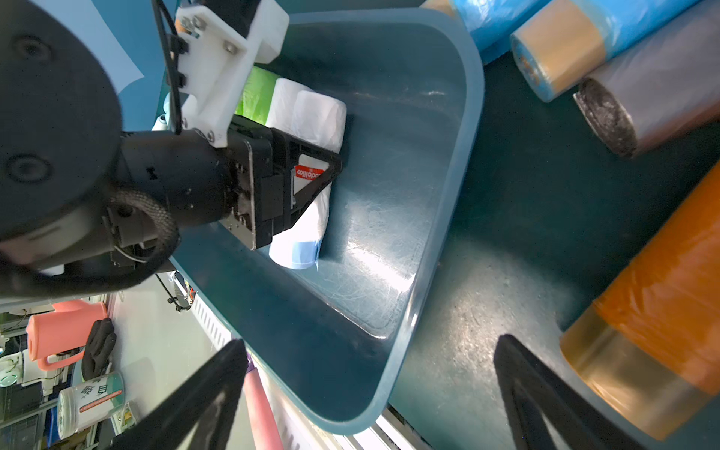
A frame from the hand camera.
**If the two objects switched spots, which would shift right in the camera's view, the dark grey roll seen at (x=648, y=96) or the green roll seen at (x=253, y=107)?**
the green roll

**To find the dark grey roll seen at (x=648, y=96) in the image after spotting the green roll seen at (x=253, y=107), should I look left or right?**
right

